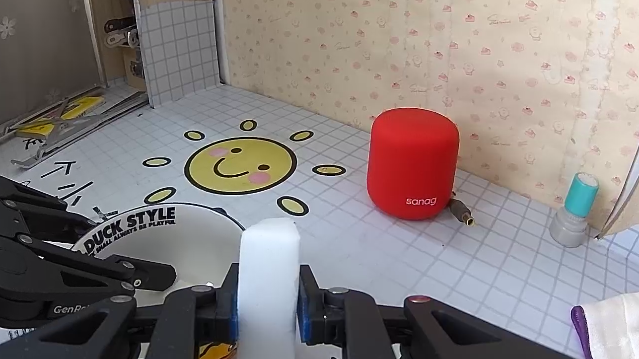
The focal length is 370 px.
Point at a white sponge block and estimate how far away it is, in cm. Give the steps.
Position in the image: (269, 258)
Edge pixels: (238, 294), (297, 297)
Span in the image = √((297 − 238)² + (297 − 294)²) = 59 px
Physical span ≈ 1.7 cm
Depth = focal length × physical span ÷ span in the image = 370 × 1.7 ÷ 59 = 10.7 cm
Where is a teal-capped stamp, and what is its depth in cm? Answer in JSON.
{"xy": [576, 208], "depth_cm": 24.2}
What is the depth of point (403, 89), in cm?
39.1
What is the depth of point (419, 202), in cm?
28.9
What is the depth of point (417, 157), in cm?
27.3
